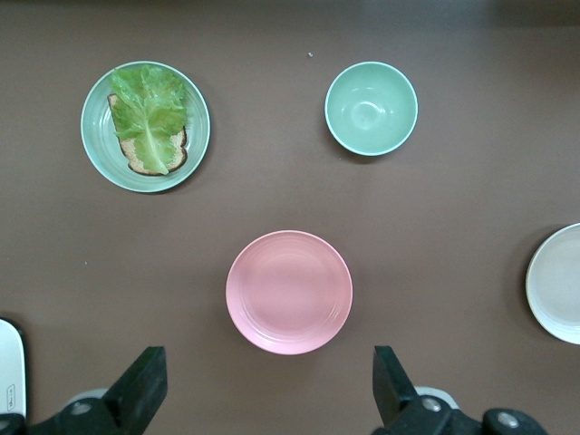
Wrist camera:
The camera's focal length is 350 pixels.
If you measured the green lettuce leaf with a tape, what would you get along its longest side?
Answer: 160 millimeters
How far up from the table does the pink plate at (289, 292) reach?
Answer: 19 millimeters
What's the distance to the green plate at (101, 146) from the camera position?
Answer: 552 millimeters
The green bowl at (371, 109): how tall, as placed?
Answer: 38 millimeters
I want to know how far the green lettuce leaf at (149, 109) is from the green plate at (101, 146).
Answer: 103 millimeters
